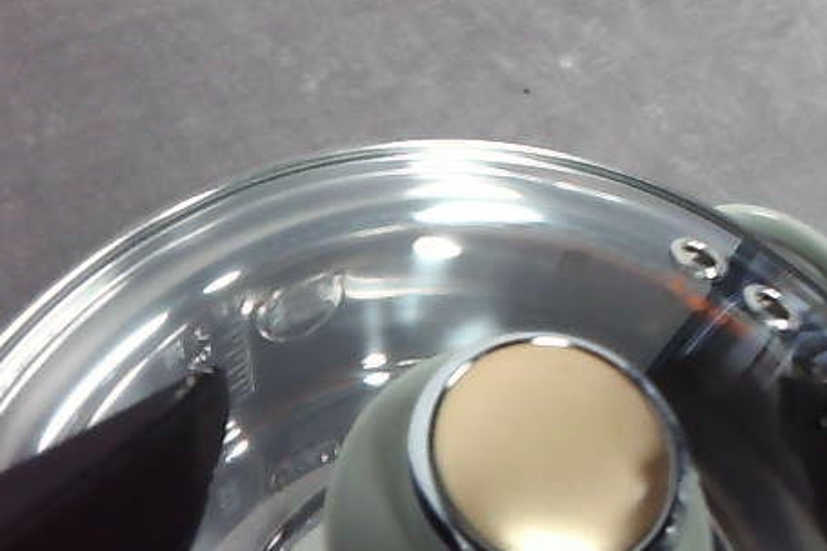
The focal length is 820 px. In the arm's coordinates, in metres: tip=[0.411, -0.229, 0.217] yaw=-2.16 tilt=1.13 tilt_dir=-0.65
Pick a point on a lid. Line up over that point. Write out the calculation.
Lid: at (309, 279)
Spot straight below the gripper: (500, 416)
Gap right in the image ≈ -0.047 m
Gap up in the image ≈ 0.073 m
Image right, in the arm's axes = (cos(yaw), sin(yaw)) = (cos(-2.16), sin(-2.16)) = (-0.556, -0.831)
Image up, in the arm's axes = (-sin(yaw), cos(yaw)) = (0.831, -0.556)
Move = gap right × image right + gap up × image up = -0.047 × (-0.556, -0.831) + 0.073 × (0.831, -0.556) = (0.087, -0.002) m
Goal = tip + move = (0.411, -0.229) + (0.087, -0.002) = (0.498, -0.231) m
Length of the move = √(0.087² + (-0.002)²) = 0.087 m
Lined up to begin with (within 0.02 m)? 0.087 ≥ 0.02, so no
